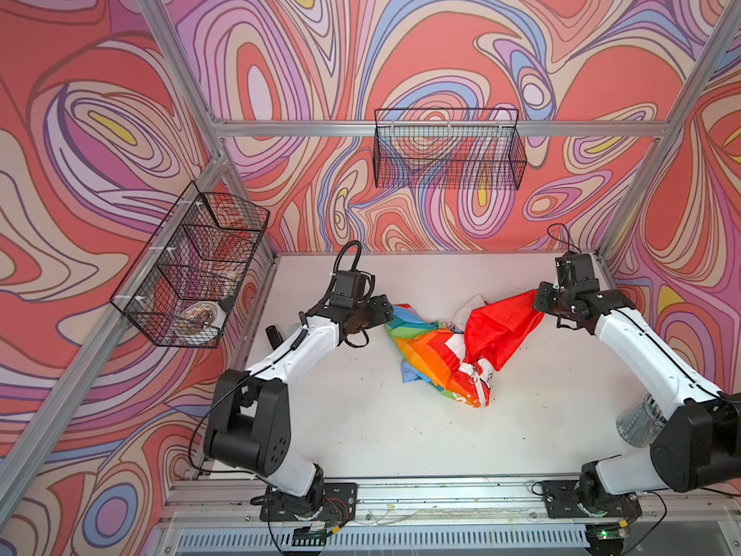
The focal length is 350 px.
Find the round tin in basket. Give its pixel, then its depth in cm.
(203, 319), 71.7 cm
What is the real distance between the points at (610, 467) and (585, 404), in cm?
28.1
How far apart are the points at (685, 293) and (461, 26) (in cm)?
83.2
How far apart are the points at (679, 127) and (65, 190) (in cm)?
129.4
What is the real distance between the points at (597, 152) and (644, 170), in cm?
14.8
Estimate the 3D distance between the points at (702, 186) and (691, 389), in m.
0.609
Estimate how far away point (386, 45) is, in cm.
79.3
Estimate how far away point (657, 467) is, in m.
0.477
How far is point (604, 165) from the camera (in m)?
1.016
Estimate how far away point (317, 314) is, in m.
0.635
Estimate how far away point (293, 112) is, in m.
0.895
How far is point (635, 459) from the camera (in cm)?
55.3
